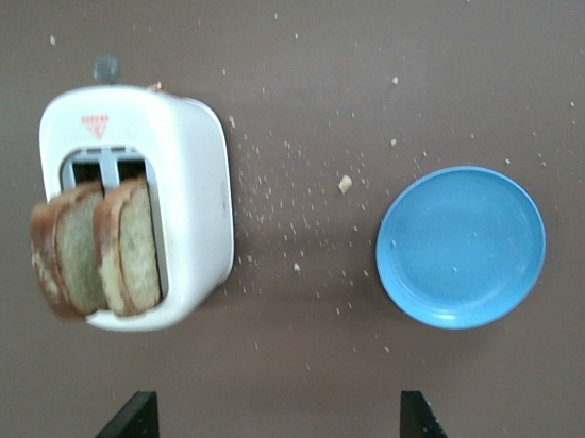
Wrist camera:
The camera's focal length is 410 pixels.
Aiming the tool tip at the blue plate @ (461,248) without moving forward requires 20.0 cm to the right and 2.8 cm up.
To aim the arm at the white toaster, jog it 9.5 cm to the left and 7.1 cm up.
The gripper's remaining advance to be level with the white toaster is 21.9 cm.
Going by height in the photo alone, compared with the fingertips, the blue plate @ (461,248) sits higher.
